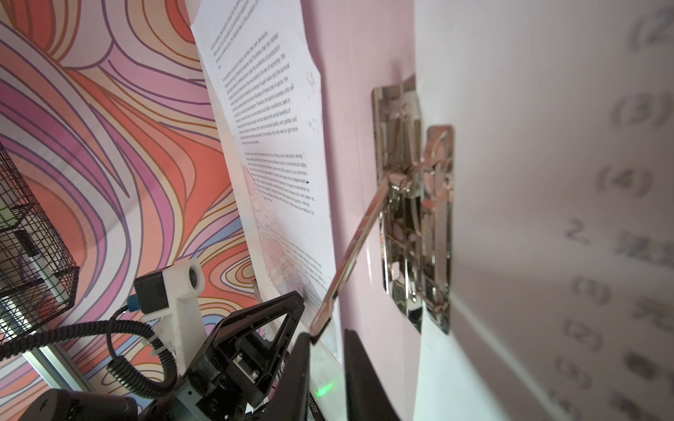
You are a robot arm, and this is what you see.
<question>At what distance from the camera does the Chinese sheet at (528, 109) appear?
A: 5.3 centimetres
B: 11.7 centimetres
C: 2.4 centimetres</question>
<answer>A</answer>
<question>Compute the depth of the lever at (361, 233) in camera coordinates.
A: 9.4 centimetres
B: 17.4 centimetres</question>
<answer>A</answer>
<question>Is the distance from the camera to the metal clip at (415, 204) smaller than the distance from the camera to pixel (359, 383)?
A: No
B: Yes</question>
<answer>A</answer>
